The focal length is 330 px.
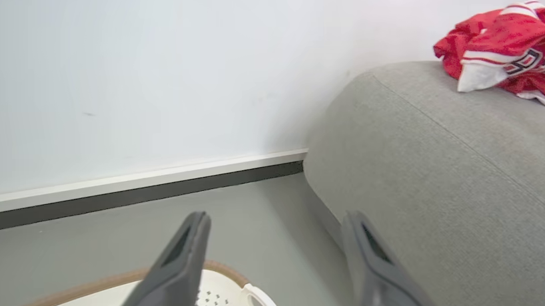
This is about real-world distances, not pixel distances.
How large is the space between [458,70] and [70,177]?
0.625 meters

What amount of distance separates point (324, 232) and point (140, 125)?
0.411m

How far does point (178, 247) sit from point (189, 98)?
492 millimetres

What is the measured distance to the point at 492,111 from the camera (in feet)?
1.420

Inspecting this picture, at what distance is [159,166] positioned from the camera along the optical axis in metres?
0.602

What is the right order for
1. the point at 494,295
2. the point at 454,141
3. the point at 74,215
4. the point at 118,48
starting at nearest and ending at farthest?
the point at 494,295 → the point at 454,141 → the point at 118,48 → the point at 74,215

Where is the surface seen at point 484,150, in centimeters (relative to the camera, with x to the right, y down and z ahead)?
(25.3, -0.3, 38.8)

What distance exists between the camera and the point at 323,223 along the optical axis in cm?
62.3

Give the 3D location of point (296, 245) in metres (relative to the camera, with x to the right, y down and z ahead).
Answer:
(0.049, 0.184, 0.627)

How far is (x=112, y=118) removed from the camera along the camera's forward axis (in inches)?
19.87

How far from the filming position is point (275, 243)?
0.618 metres

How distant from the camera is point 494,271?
34.4 cm

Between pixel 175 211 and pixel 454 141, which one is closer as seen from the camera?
pixel 454 141

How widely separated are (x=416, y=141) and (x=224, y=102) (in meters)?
0.325

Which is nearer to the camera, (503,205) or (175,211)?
(503,205)

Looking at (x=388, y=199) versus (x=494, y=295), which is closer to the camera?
(x=494, y=295)

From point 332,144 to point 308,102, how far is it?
0.563 ft

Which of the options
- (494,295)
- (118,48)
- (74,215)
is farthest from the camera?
(74,215)

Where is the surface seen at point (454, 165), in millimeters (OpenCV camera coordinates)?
(221, 16, 394)

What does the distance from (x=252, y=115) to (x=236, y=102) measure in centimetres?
5.1

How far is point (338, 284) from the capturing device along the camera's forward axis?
1.881ft

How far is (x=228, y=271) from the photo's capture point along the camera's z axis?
0.371 meters

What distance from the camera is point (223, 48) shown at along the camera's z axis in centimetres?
53.1
